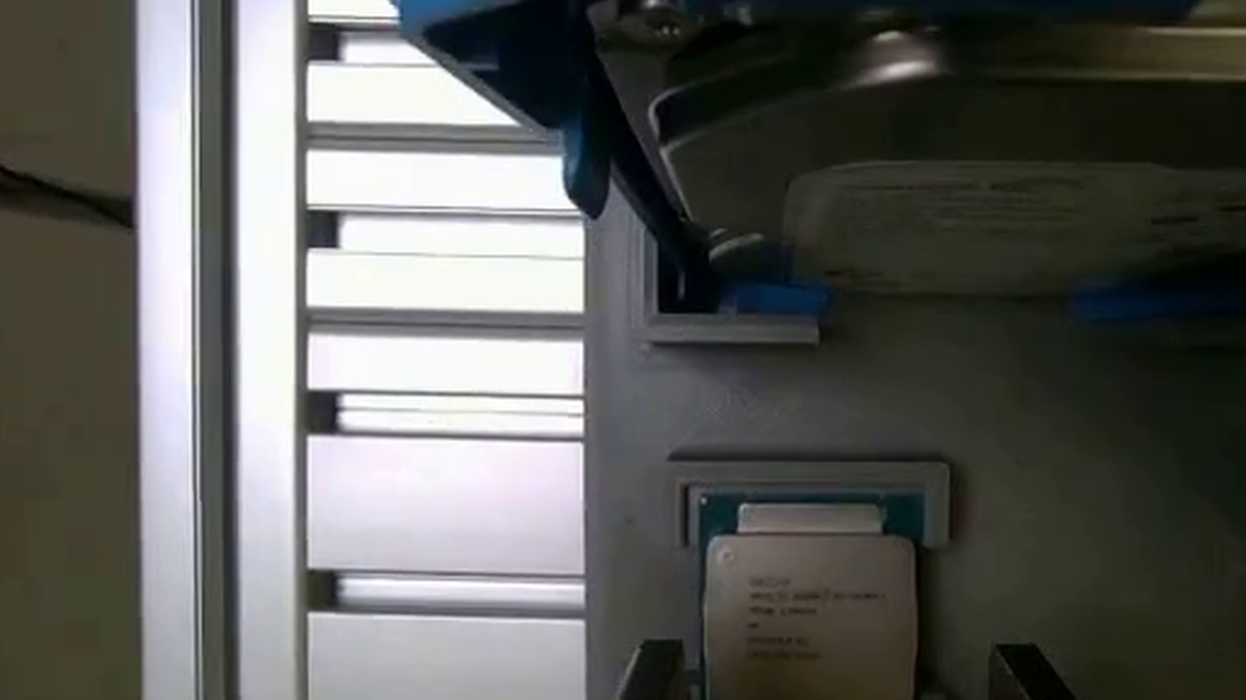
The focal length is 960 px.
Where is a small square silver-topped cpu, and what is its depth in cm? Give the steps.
Location: (807, 613)
Opposite edges: (705, 628), (916, 628)
Apparent span = 916 - 705 = 211 px
Physical span: about 4.1 cm
Distance from the camera = focal length * physical span / apparent span = 960 * 4.1 / 211 = 18.7 cm
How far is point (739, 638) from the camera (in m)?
0.187
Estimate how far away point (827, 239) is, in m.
0.119
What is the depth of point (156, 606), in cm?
20.6
